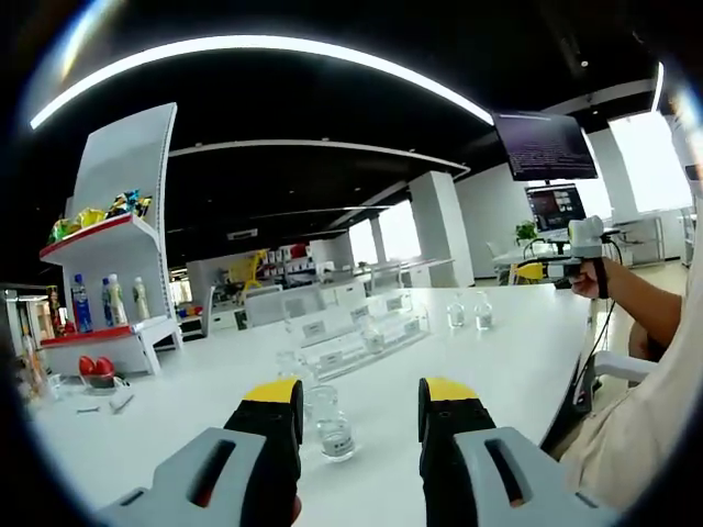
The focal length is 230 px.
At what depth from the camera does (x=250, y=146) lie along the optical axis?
2.59m

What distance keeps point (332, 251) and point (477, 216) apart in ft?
12.10

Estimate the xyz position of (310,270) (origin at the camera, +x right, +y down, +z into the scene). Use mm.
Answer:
(-1132, 63, 5311)

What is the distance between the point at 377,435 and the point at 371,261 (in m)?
5.18

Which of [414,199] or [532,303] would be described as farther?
[414,199]

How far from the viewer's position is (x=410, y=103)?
96.39 inches

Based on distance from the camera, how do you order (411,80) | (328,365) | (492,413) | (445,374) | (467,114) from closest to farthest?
(492,413)
(445,374)
(328,365)
(411,80)
(467,114)

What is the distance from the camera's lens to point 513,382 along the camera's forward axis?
0.26m

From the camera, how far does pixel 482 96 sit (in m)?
2.11

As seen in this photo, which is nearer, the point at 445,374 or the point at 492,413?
the point at 492,413

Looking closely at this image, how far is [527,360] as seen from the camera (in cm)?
29.7

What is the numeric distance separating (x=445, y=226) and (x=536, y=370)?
4383mm

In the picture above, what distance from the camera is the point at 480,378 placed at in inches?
12.10

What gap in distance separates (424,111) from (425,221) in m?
2.46

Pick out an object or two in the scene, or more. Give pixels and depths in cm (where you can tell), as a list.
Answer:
- small clear reagent bottle (335, 427)
- white tabletop (197, 384): 42.9 cm

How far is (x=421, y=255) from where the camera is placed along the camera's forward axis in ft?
16.33

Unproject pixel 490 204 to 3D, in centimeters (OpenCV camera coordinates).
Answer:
(298.8, -143.8, 455.6)

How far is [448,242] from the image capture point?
14.057 feet
